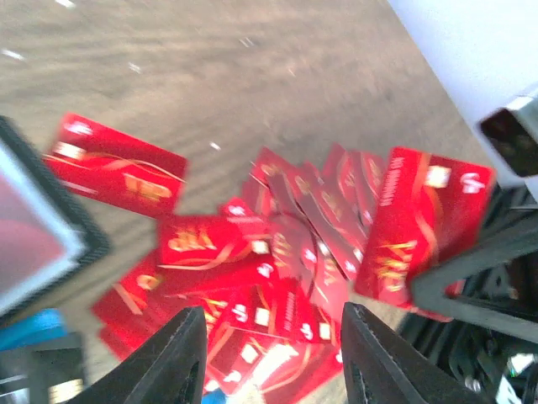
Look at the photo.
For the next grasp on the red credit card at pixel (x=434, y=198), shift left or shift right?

Right.

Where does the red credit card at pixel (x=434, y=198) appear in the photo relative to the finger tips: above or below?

Above.

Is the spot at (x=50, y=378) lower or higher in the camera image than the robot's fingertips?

Lower.

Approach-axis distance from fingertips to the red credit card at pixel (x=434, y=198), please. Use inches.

~3.4 inches.

